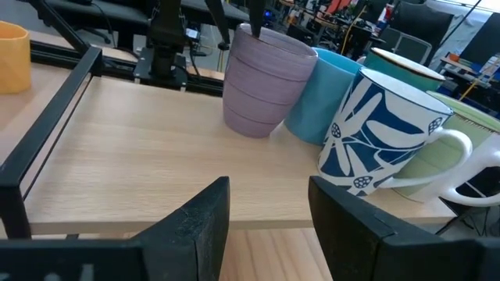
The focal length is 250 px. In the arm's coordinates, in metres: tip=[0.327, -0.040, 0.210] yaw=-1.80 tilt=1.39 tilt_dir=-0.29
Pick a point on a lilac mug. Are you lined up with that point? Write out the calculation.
Lilac mug: at (262, 87)
Where the gripper would land if lowered vertically: below the image
Gap right in the image ≈ 0.006 m
Gap up in the image ≈ 0.150 m
Image right, in the arm's axes = (cos(yaw), sin(yaw)) = (cos(-1.80), sin(-1.80)) = (-0.227, -0.974)
Image up, in the arm's axes = (-sin(yaw), cos(yaw)) = (0.974, -0.227)
Move = gap right · image right + gap up · image up = 0.006 · (-0.227, -0.974) + 0.150 · (0.974, -0.227) = (0.145, -0.040) m
Goal = tip + move = (0.327, -0.040) + (0.145, -0.040) = (0.472, -0.080) m
Length of the move = √(0.145² + (-0.040)²) = 0.150 m
Lined up (within 0.02 m)? 0.150 ≥ 0.02, so no
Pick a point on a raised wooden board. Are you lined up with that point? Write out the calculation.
Raised wooden board: at (141, 157)
Where the gripper would land if lowered vertically: below the image
Gap right in the image ≈ -0.079 m
Gap up in the image ≈ 0.089 m
Image right, in the arm's axes = (cos(yaw), sin(yaw)) = (cos(-1.80), sin(-1.80)) = (-0.227, -0.974)
Image up, in the arm's axes = (-sin(yaw), cos(yaw)) = (0.974, -0.227)
Move = gap right · image right + gap up · image up = -0.079 · (-0.227, -0.974) + 0.089 · (0.974, -0.227) = (0.105, 0.057) m
Goal = tip + move = (0.327, -0.040) + (0.105, 0.057) = (0.432, 0.017) m
Length of the move = √(0.105² + 0.057²) = 0.119 m
Lined up (within 0.02 m)? 0.119 ≥ 0.02, so no
